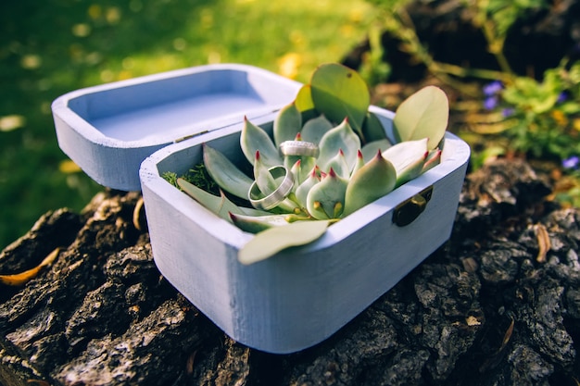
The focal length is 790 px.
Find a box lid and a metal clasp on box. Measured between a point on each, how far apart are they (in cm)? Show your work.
Box lid: at (159, 114), depth ≈ 44.2 cm
Metal clasp on box: at (411, 207), depth ≈ 32.9 cm
Offset across the image ≈ 13.3 cm
Depth offset = 44.2 − 32.9 = 11.3 cm
Distance = √(offset across the image² + depth offset²) = √(13.3² + 11.3²) = 17.5 cm
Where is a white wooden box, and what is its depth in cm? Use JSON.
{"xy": [213, 243], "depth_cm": 30.4}
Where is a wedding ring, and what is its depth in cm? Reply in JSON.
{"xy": [275, 193], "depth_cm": 33.7}
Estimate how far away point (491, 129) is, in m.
0.561
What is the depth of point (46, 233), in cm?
41.1
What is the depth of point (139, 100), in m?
0.448
